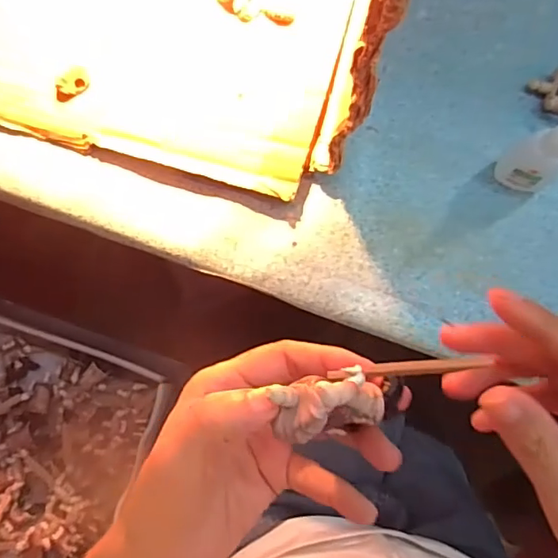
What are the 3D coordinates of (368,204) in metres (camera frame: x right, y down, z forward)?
(0.059, -0.049, 0.342)

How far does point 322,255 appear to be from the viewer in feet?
1.099

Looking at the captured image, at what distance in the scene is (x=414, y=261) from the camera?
338mm

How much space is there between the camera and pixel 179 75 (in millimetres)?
345

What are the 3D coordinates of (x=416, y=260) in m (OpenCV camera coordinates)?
(0.090, -0.012, 0.338)

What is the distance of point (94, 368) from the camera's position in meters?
0.585

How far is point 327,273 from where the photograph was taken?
13.14 inches

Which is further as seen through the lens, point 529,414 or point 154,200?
point 154,200

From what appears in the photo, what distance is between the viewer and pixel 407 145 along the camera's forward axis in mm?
348

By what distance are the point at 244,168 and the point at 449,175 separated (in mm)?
137

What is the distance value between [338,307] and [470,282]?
0.286 feet

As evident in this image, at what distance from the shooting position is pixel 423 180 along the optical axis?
0.345 meters

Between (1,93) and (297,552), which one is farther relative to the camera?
(297,552)

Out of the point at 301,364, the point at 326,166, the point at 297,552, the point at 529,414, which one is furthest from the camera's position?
the point at 297,552

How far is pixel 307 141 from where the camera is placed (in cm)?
33.3

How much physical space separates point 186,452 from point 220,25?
0.286m

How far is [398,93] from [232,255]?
0.158m

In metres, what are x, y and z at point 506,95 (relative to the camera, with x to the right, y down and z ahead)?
(0.155, -0.125, 0.351)

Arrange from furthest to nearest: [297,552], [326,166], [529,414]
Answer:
[297,552] > [326,166] > [529,414]

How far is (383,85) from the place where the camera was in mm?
351

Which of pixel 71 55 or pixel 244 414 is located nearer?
pixel 244 414

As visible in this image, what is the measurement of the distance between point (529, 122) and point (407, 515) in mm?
366

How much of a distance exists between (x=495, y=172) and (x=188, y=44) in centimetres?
22.2
